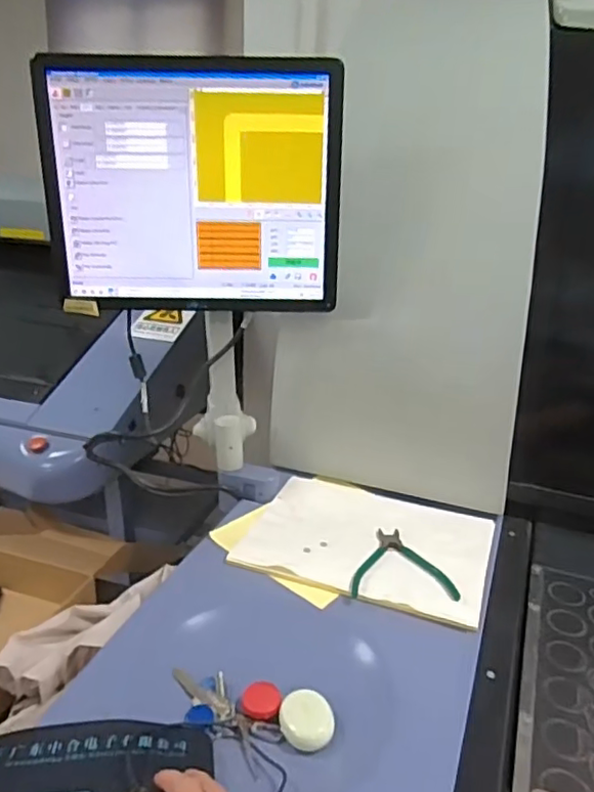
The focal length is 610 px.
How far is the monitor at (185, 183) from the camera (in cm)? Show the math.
Edges: (42, 182), (341, 182)
Real span parallel to the image plane: about 38.3 cm
Span in the image = 341 - 42 = 299 px
Depth = focal length * real span / span in the image = 610 * 38.3 / 299 = 78.1 cm
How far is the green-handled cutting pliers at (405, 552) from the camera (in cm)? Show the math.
Edges: (349, 590), (460, 594)
Real span parallel to the image plane: about 14.1 cm
Span in the image = sqrt((460 - 349)^2 + (594 - 590)^2) = 111 px
Depth = focal length * real span / span in the image = 610 * 14.1 / 111 = 77.5 cm
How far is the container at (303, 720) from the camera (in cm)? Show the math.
Edges: (307, 688), (307, 753)
Real span parallel to the image plane: about 6.2 cm
Span in the image = 753 - 688 = 65 px
Depth = focal length * real span / span in the image = 610 * 6.2 / 65 = 58.2 cm
